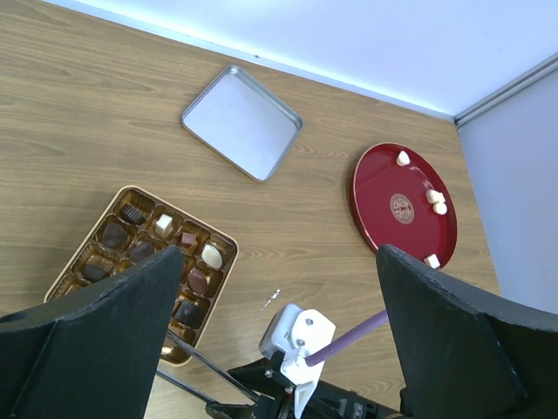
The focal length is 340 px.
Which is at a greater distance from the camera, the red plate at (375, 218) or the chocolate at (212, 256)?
The red plate.
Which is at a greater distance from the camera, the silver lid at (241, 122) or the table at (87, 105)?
The silver lid.
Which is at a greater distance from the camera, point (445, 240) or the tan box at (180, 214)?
Point (445, 240).
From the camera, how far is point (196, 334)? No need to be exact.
44 centimetres.
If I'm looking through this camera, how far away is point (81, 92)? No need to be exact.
52 centimetres.
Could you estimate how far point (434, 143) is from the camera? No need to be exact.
91 centimetres.
